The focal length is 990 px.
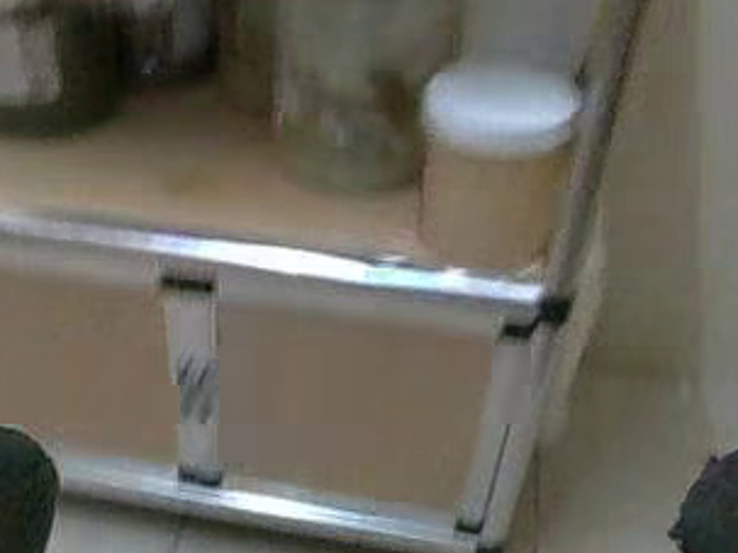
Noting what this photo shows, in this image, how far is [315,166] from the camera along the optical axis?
0.85 m

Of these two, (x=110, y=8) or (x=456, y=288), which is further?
(x=110, y=8)

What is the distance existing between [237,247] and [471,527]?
33.9cm

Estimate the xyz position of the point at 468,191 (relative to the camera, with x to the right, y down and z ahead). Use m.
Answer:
(0.073, -0.061, 0.747)

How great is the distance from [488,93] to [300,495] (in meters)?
0.40

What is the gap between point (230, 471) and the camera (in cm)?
91.2

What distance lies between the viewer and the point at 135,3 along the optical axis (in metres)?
0.92

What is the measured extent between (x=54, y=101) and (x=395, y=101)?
304 millimetres

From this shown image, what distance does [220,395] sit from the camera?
859 mm

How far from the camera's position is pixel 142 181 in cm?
85.2

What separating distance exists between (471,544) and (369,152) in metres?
0.37

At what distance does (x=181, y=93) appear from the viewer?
96.5 centimetres

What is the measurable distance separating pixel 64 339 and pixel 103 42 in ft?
0.89

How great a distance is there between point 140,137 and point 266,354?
0.789ft

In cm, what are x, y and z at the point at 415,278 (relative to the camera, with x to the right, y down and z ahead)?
(3.5, 0.3, 77.0)

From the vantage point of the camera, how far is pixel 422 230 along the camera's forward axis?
0.79m

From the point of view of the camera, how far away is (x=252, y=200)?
2.739ft

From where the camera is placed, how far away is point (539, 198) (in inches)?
29.51

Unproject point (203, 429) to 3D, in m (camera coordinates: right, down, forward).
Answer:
(-0.152, 0.140, 0.886)
